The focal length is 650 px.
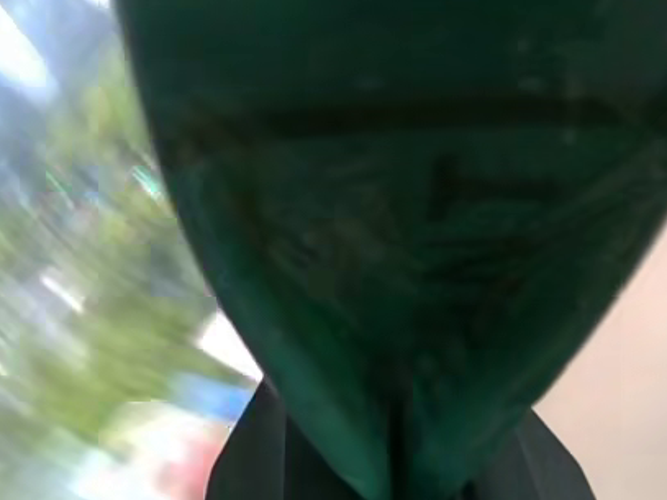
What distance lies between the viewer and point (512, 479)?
6.4cm

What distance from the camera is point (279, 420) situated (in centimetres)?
6.8

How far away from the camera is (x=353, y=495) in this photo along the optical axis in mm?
62

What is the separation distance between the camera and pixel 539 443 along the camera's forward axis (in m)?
0.070
